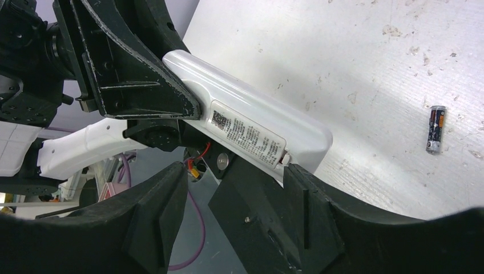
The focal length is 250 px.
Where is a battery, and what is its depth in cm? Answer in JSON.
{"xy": [436, 122], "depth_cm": 22.0}
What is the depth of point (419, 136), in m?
0.234
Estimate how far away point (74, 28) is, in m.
0.175
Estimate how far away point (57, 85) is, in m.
0.261
